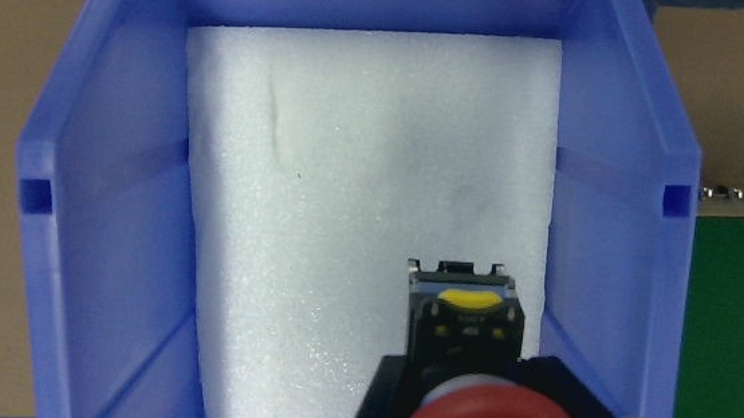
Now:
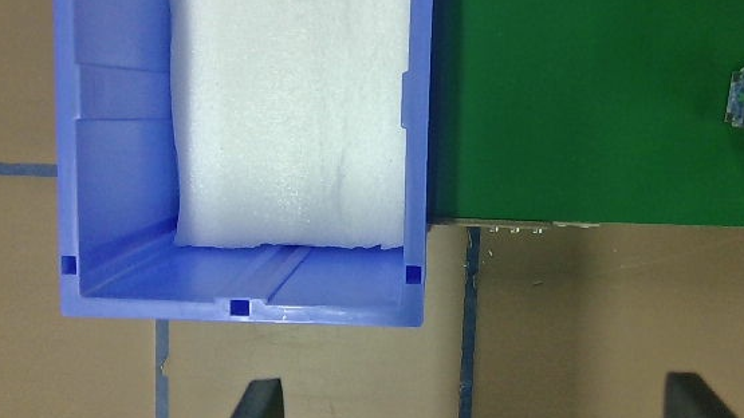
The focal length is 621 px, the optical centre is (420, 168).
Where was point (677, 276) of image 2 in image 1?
out of view
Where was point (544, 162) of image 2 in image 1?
out of view
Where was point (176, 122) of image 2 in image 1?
[207, 385]
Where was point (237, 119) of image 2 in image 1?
[298, 378]
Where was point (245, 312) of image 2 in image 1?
out of view
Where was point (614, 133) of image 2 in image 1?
out of view
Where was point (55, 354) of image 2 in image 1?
out of view
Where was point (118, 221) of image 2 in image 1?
out of view
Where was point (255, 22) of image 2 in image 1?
[324, 242]
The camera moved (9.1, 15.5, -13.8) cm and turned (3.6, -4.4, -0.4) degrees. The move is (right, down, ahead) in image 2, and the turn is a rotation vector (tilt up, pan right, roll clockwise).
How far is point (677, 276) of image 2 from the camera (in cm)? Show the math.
In image 1: out of view, so can't triangulate
Estimated depth: about 47.8 cm
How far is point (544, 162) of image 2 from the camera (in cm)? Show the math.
In image 1: out of view, so can't triangulate
Estimated depth: about 40.2 cm
